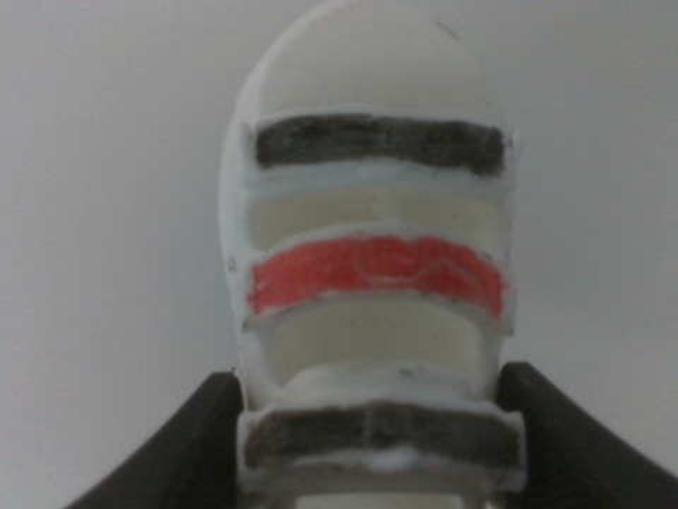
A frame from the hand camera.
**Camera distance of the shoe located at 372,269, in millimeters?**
100

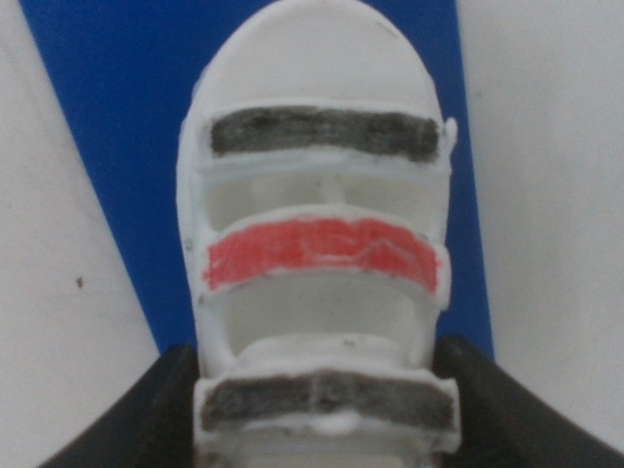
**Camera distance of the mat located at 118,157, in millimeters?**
149

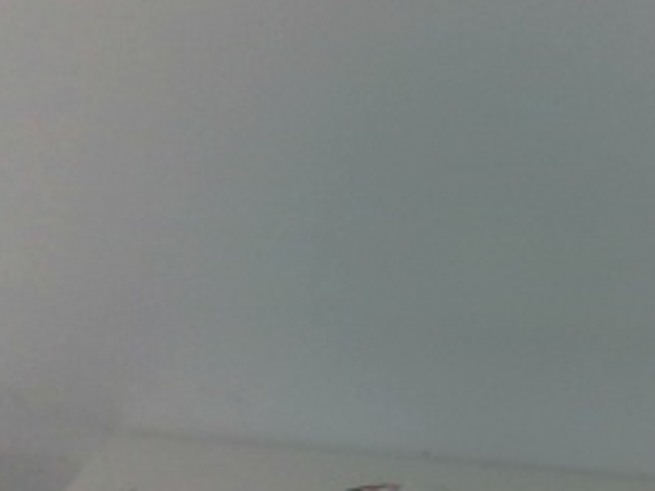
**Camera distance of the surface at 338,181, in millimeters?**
628

